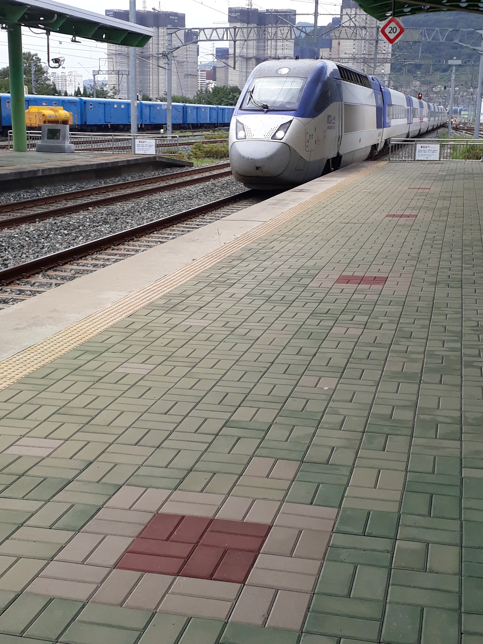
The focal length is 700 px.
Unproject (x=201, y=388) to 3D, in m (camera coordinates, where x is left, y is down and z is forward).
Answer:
(0.24, 0.40, 4.25)

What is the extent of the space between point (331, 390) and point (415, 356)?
0.86 meters

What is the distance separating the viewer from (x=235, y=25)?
2966 centimetres

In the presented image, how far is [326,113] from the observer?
15289 mm

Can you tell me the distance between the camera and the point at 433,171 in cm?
1902

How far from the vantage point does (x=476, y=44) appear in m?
63.0

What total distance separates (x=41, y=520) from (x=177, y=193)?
14.3 metres

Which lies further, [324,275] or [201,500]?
[324,275]

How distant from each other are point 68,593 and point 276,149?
12.1 m

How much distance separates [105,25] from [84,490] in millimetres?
19834

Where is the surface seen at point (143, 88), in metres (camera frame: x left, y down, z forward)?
(11.04, -26.25, 78.94)

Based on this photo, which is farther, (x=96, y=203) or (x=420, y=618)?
(x=96, y=203)

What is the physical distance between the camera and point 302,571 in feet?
8.41

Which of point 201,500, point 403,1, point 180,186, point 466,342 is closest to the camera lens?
point 201,500

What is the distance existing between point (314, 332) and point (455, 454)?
203cm

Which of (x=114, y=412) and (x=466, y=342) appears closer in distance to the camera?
(x=114, y=412)

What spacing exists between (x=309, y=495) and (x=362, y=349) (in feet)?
6.56

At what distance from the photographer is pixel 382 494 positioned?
306 cm

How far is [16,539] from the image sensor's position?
276 cm

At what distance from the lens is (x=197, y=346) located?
5.00 metres

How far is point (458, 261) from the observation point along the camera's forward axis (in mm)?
7746

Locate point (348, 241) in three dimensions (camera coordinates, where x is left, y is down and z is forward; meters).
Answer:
(-1.35, -1.03, 8.91)

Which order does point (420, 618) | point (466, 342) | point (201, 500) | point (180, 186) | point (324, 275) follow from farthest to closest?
point (180, 186) > point (324, 275) > point (466, 342) > point (201, 500) > point (420, 618)
